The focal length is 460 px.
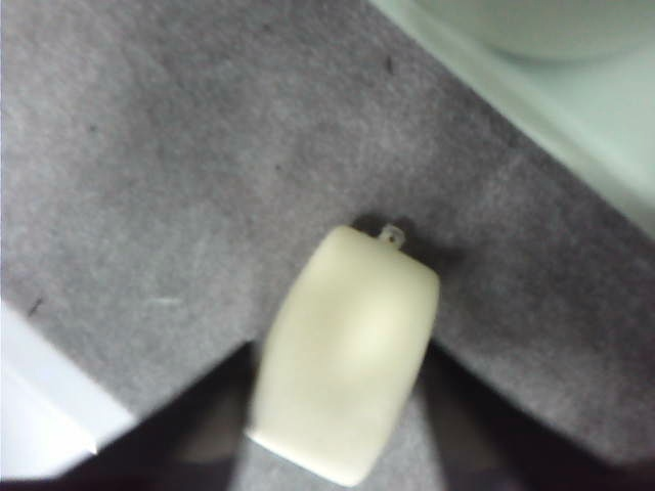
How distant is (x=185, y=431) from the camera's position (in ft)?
0.259

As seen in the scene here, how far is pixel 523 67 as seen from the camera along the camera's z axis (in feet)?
0.240

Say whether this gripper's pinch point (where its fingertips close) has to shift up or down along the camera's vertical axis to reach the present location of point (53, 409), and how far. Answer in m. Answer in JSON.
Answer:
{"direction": "down", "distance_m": 0.031}

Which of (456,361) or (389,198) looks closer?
(456,361)

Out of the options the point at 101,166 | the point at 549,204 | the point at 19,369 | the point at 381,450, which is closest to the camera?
the point at 381,450

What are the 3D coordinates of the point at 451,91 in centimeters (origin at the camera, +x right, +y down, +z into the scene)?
(3.1, -4.1, 12.5)

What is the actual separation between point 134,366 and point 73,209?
0.186 feet

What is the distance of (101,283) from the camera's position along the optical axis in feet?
0.510

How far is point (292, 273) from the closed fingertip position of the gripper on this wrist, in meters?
0.032

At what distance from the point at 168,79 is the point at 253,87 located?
0.088ft

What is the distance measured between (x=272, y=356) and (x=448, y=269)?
0.059m

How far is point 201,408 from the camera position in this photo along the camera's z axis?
86mm

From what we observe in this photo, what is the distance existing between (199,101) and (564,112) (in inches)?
4.05

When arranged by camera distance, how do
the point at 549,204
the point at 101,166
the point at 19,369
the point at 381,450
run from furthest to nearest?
the point at 19,369
the point at 101,166
the point at 549,204
the point at 381,450

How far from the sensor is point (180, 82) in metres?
0.138

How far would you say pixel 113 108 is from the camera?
144 millimetres

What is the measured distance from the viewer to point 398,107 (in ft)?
0.420

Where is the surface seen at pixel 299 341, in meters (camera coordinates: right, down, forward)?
(-0.008, 0.021, 0.100)

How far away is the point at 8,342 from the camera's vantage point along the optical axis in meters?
0.168

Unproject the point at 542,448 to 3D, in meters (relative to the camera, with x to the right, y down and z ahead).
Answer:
(0.032, 0.032, 0.073)

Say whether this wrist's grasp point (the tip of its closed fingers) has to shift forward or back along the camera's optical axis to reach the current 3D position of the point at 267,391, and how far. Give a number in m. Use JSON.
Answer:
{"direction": "back", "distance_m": 0.022}

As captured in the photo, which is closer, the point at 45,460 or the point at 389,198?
the point at 389,198

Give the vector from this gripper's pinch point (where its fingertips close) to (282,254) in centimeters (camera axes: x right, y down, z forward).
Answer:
(-1.7, -2.7, 1.9)

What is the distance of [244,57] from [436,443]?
114 millimetres

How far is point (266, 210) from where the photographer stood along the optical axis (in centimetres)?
14.0
